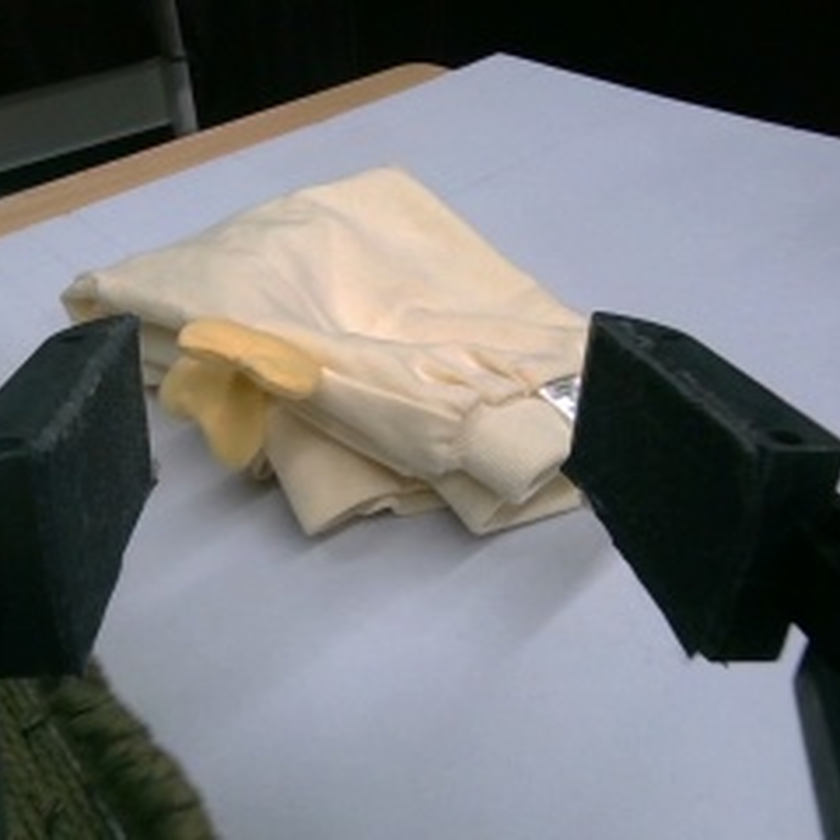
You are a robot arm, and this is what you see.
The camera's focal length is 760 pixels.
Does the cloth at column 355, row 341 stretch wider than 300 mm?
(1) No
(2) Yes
1
